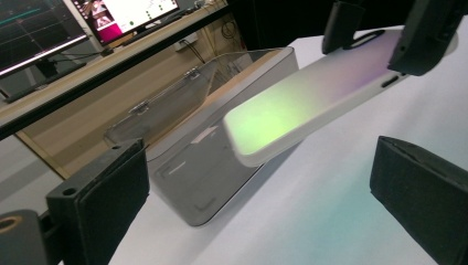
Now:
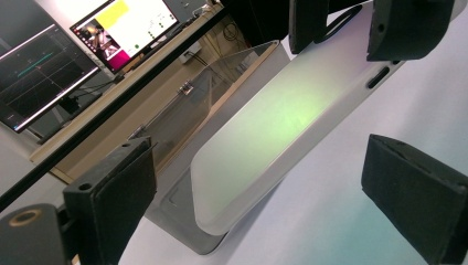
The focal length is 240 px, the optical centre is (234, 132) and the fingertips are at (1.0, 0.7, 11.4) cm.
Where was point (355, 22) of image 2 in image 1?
[379, 41]
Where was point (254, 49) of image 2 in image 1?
[255, 52]
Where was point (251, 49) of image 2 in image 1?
[253, 51]
